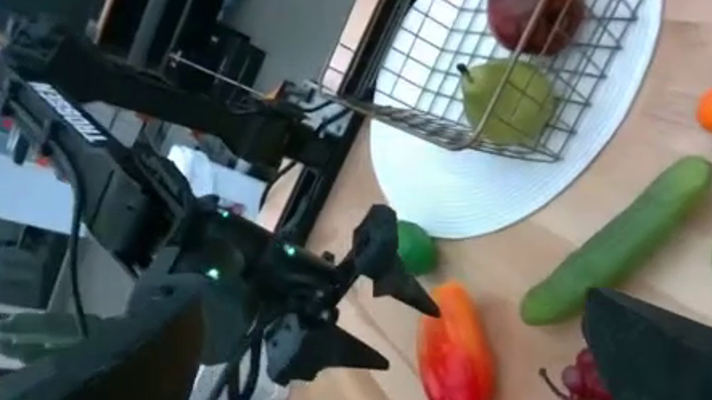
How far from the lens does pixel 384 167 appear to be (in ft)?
2.142

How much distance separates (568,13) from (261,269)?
0.332 meters

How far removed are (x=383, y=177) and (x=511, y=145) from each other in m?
0.197

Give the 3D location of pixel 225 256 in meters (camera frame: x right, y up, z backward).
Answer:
(-0.087, -0.038, -0.343)

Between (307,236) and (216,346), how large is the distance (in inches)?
17.42

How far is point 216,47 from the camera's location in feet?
11.797

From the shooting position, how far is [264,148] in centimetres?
67.6

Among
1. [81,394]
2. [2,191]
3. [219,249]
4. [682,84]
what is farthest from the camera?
[2,191]

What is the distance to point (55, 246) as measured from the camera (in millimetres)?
5375

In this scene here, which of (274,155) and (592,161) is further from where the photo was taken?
(274,155)

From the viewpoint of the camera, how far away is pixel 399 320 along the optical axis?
56.1cm

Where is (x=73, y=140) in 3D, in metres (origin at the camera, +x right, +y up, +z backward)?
(-0.225, 0.047, -0.406)

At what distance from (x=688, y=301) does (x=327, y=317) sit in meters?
0.243

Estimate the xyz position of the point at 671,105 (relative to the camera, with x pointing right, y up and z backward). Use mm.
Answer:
(234, 70, -393)

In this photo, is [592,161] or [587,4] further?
[587,4]

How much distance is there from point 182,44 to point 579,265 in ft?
12.075

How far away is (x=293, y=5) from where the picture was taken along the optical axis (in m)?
3.428

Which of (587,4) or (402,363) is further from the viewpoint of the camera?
(402,363)

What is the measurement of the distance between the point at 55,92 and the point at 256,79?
3275 millimetres

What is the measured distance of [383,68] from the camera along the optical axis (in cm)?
71.7

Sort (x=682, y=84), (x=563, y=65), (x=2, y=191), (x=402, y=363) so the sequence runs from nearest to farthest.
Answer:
(x=682, y=84) → (x=563, y=65) → (x=402, y=363) → (x=2, y=191)

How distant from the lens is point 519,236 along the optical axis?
1.533 ft

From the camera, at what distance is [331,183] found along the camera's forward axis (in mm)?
749
